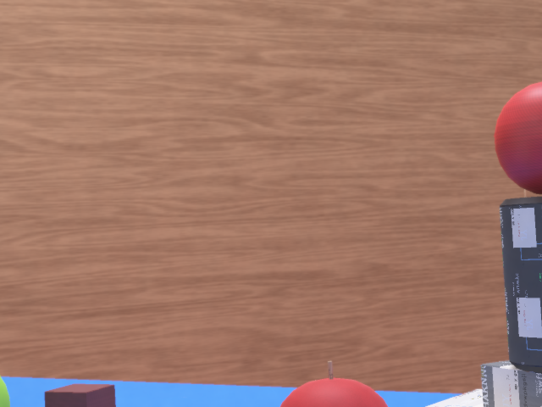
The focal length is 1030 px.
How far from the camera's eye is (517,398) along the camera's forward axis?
674 millimetres

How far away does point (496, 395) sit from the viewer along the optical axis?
69.2 cm

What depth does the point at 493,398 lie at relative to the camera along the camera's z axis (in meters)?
0.696

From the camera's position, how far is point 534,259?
2.130 feet

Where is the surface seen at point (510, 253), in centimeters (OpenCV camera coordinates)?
(15.3, 3.2, 66.6)

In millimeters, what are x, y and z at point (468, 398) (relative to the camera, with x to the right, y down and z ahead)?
(142, 140, 749)

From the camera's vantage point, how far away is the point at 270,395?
37.29 inches

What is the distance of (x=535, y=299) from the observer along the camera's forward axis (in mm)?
649

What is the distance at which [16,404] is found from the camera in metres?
0.969

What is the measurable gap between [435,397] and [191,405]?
213mm

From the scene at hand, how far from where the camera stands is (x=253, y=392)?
97.2 centimetres

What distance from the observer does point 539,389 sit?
65.5 centimetres

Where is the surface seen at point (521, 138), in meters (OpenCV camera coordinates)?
(0.157, -0.041, 0.655)
